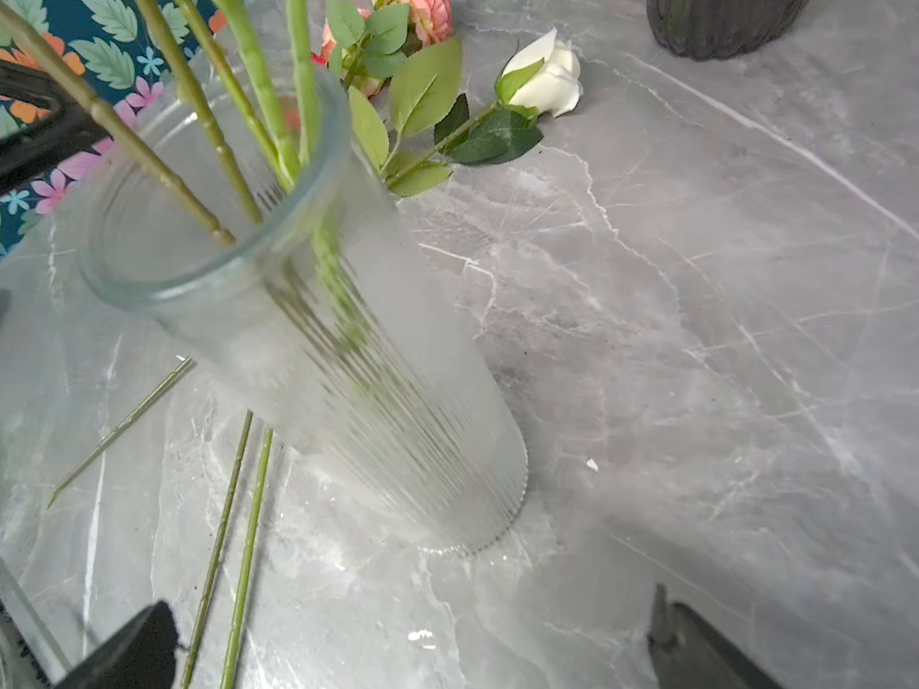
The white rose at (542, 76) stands 5cm high.
